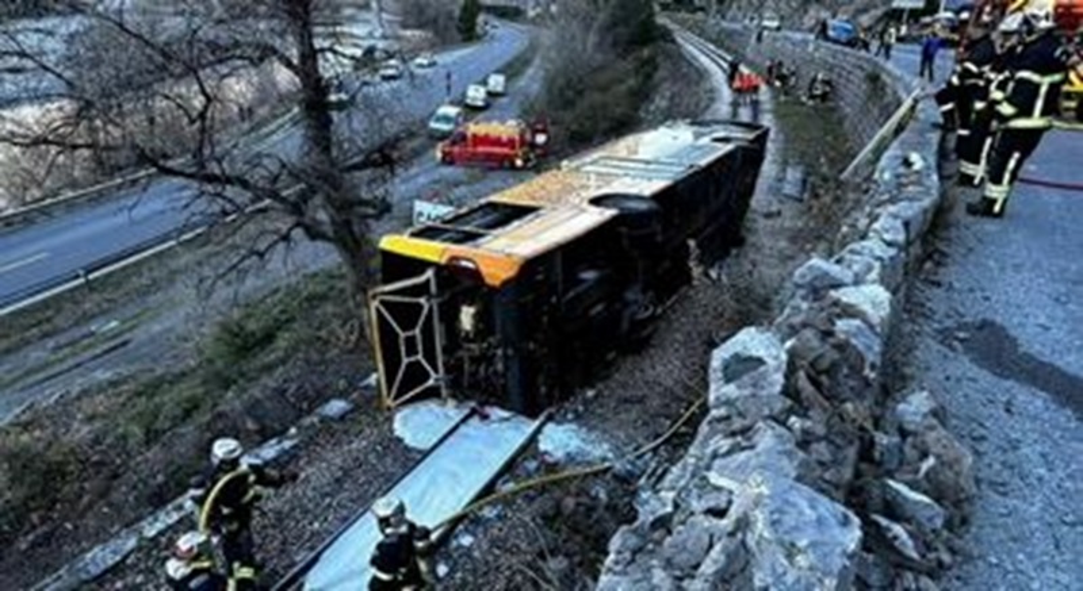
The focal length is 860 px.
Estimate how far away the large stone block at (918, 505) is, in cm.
411.7
